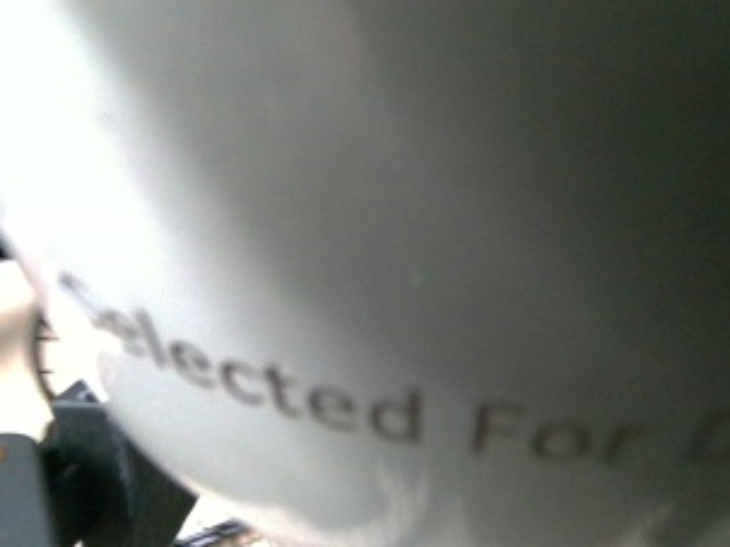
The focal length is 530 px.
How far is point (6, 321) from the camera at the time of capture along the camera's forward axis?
392mm

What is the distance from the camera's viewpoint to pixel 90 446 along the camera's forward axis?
0.236 ft

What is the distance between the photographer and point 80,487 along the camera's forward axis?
0.238 ft

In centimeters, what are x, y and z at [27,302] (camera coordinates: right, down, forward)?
(-24.6, 2.1, 40.7)

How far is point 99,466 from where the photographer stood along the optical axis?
73mm

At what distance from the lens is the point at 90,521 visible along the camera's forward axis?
0.075m

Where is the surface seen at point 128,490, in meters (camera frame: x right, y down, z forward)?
(-0.032, 0.029, 0.074)

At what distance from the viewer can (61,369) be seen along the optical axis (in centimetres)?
34.5

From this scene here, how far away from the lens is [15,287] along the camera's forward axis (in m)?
0.424

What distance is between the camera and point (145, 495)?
7.6cm

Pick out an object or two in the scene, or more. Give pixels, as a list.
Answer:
- tumbler (449, 227)
